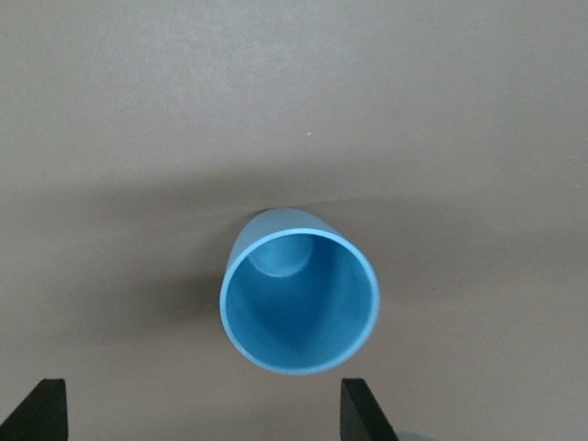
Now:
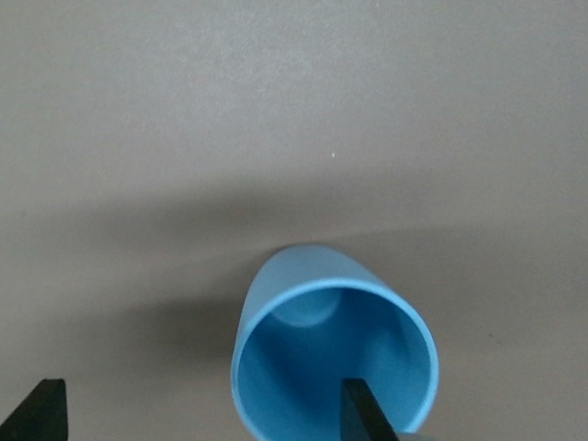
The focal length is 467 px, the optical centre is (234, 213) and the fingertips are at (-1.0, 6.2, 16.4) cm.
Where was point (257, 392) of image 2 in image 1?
[241, 321]
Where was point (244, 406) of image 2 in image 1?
[230, 327]
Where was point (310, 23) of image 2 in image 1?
[293, 21]
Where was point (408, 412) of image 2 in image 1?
[352, 336]
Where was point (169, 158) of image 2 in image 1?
[170, 131]
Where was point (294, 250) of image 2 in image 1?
[272, 214]
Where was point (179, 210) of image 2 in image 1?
[176, 178]
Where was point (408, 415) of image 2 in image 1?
[352, 337]
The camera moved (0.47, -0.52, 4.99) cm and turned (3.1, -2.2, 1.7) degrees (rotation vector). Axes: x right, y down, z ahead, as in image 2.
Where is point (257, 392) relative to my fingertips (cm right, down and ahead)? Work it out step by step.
Match in image 1: (241, 321)
Lens distortion: small
Corrected for the turn = (241, 321) rotated by (-3.1, 2.2, -1.7) degrees = (263, 348)
Shift in y = 348 - 392 = -44 px
Pixels from centre = 348 - 213 = 135 px
Depth = (focal length · move down - pixels from centre · move ahead) / shift = (467 · (-0.52) - 135 · 4.99) / (-44) = (-242.84 - 673.65) / (-44) = -916.49 / (-44) = 20.8 cm
Right of the camera = (x - centre x) · depth / focal length = (257 - 234) · 20.8 / 467 = 1.0 cm
Down from the camera = (y - centre y) · depth / focal length = (392 - 213) · 20.8 / 467 = 8.0 cm
Offset = (right, down, depth) - fingertips = (1.0, 8.0, 20.8) - (-1.0, 6.2, 16.4) = (2.0, 1.8, 4.4) cm
Between the fingers? no
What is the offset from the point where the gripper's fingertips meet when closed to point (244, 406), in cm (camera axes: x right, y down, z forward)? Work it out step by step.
Match in image 1: (230, 327)
Lens distortion: small
Corrected for the turn = (230, 327) rotated by (-3.1, 2.2, -1.7) degrees = (252, 354)
Shift in y = 354 - 406 = -52 px
Pixels from centre = 354 - 213 = 141 px
Depth = (focal length · move down - pixels from centre · move ahead) / shift = (467 · (-0.52) - 141 · 4.99) / (-52) = (-242.84 - 703.59) / (-52) = -946.43 / (-52) = 18.2 cm
Right of the camera = (x - centre x) · depth / focal length = (244 - 234) · 18.2 / 467 = 0.4 cm
Down from the camera = (y - centre y) · depth / focal length = (406 - 213) · 18.2 / 467 = 7.5 cm
Offset = (right, down, depth) - fingertips = (0.4, 7.5, 18.2) - (-1.0, 6.2, 16.4) = (1.4, 1.3, 1.8) cm
Between the fingers? no
